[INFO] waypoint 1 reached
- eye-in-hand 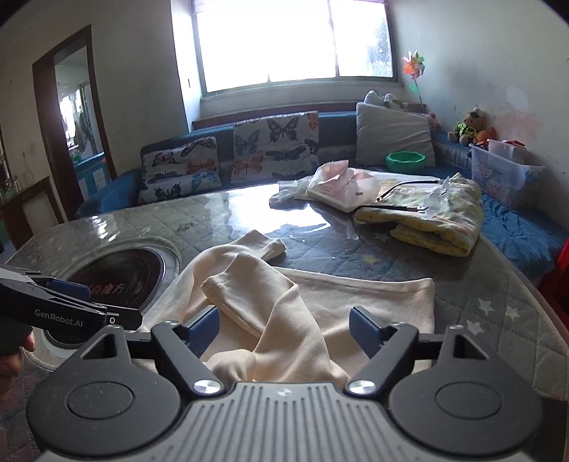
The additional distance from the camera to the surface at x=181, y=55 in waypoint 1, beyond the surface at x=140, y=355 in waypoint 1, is 5.1 ft.
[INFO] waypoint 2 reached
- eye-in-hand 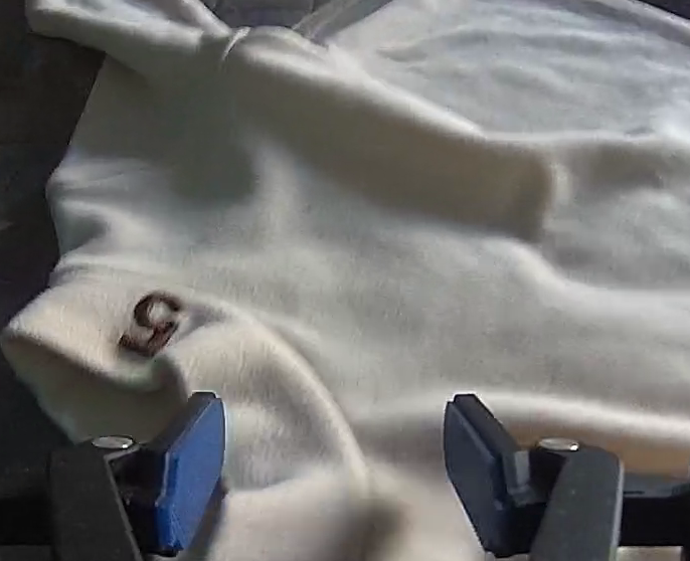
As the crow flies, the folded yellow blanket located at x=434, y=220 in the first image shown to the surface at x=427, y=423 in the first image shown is 1.0 ft.
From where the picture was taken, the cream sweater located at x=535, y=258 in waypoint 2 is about 0.8 ft away.
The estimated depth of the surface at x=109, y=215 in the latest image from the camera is 0.8 ft.
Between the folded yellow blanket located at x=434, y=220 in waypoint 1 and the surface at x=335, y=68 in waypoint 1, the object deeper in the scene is the surface at x=335, y=68 in waypoint 1.
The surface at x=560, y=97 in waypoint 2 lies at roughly 1.0 ft from the camera.
